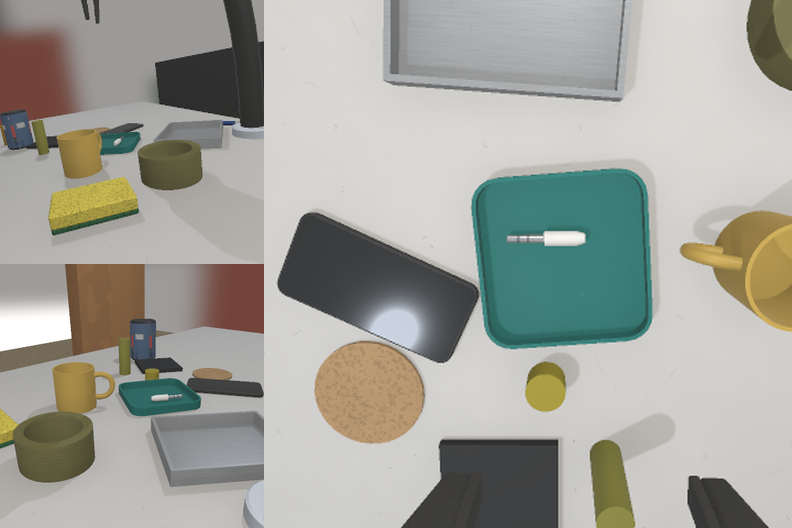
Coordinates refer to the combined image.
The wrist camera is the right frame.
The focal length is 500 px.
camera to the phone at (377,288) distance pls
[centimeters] 41.4 cm or so.
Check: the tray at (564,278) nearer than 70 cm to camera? Yes.
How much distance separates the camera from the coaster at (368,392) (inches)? 17.2 in.
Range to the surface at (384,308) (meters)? Estimated at 0.417 m.
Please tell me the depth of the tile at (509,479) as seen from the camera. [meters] Roughly 0.440 m from the viewpoint.
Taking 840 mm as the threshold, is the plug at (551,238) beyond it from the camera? No.
